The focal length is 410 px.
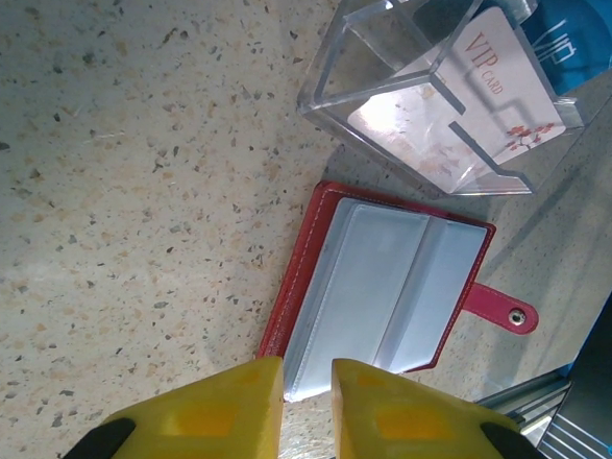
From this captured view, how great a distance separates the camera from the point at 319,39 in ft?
0.440

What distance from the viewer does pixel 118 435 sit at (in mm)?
59

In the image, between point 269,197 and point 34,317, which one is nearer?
point 34,317

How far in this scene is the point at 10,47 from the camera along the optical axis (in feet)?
0.286

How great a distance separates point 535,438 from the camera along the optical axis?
2.164ft

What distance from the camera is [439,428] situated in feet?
0.210

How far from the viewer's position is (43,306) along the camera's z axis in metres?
0.111

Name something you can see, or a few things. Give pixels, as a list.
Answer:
- clear tray [385,43]

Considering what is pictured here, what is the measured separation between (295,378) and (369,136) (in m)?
0.108

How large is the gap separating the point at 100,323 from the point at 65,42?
7.9 cm

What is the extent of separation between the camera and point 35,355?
0.115 metres

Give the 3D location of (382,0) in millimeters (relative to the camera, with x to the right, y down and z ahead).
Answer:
(27, -81, 143)

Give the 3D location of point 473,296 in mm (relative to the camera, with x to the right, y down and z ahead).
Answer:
(114, 46, 276)

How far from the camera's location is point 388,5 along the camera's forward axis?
0.143 m

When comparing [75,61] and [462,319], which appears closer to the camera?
[75,61]

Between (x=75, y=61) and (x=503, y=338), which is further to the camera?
(x=503, y=338)

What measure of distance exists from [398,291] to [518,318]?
0.364ft

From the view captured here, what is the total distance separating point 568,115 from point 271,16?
0.404 feet
